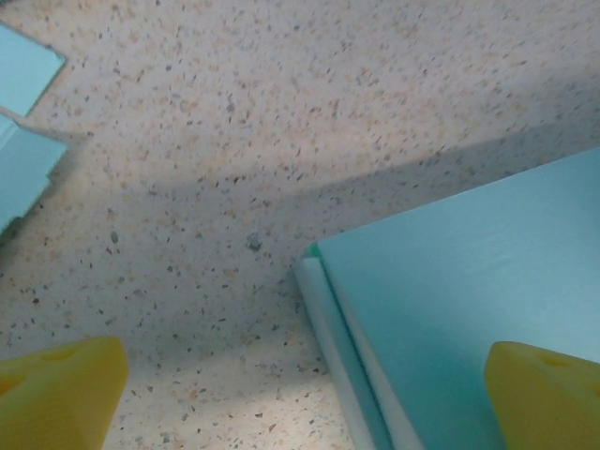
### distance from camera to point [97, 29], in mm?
189

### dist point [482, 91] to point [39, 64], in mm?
236

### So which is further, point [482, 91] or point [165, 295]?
point [482, 91]

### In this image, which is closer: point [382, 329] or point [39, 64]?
point [382, 329]

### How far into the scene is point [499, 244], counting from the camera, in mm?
132

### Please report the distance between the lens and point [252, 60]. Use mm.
196

